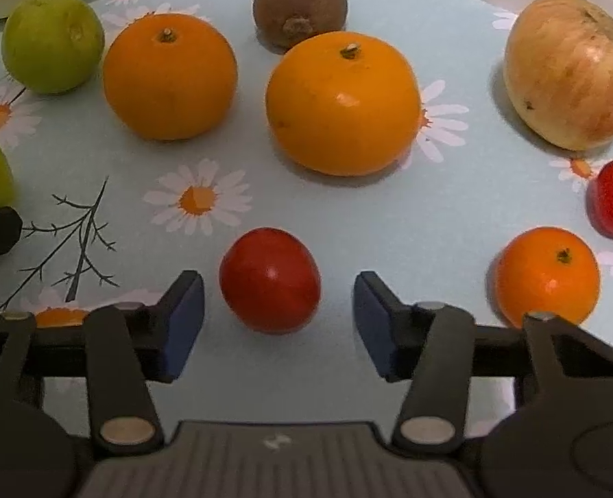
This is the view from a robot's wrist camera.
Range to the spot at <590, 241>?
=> It's 19.0 cm away.
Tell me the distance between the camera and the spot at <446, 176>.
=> I'd estimate 20.7 cm.
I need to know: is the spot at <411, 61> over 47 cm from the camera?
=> no
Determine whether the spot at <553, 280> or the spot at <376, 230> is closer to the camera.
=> The spot at <553, 280> is nearer the lens.
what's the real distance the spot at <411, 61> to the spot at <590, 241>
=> I'd say 12.8 cm.
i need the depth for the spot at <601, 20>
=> The spot at <601, 20> sits about 17.8 cm away.
